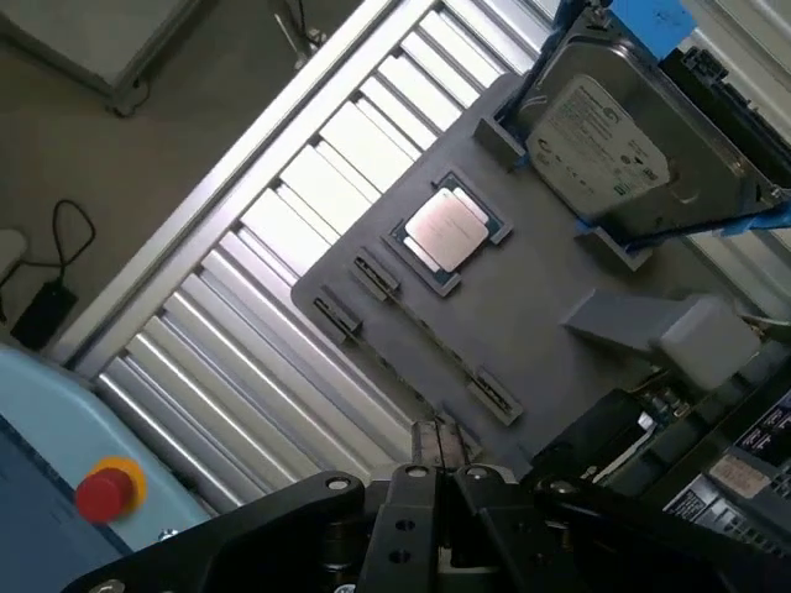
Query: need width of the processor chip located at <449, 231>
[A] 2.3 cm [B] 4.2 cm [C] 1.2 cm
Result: B
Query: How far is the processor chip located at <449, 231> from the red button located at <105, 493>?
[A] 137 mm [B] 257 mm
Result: B
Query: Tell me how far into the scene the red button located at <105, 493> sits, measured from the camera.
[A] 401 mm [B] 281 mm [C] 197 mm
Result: B
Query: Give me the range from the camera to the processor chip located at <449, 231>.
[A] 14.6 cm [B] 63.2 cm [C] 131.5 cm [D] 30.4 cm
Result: D
